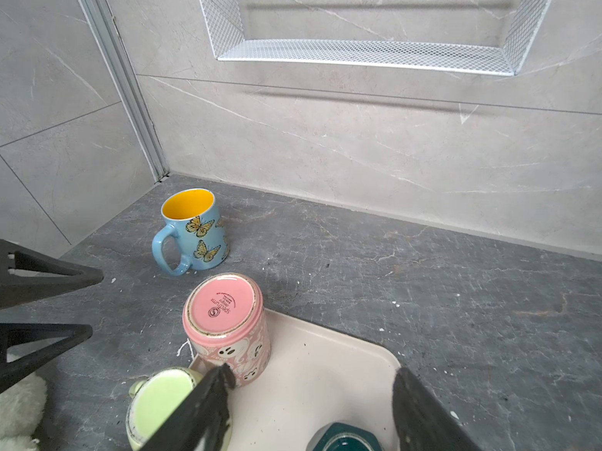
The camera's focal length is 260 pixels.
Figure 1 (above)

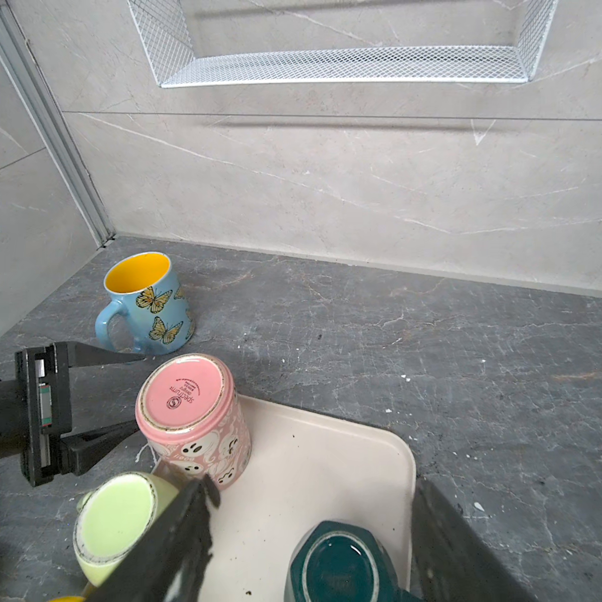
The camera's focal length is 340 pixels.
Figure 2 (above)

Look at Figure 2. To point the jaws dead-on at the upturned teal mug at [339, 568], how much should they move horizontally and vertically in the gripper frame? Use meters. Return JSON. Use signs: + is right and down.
{"right_m": 0.021, "down_m": 0.149}
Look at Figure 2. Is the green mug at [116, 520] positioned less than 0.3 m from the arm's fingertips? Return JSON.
{"answer": true}
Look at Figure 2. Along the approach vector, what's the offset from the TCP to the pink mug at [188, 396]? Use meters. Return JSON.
{"answer_m": 0.175}
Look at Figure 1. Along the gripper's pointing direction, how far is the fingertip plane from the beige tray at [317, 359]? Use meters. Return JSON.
{"answer_m": 0.182}
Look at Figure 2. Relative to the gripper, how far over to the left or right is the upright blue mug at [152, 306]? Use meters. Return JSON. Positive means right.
{"right_m": -0.197}
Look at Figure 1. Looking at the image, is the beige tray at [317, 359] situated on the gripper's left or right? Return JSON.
{"answer": "right"}
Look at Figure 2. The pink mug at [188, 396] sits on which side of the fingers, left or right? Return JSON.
{"answer": "left"}
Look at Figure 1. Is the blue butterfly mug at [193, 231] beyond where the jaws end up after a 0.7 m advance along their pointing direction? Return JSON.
{"answer": false}
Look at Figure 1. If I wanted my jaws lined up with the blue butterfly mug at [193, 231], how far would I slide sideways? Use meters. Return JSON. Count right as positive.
{"right_m": -0.182}
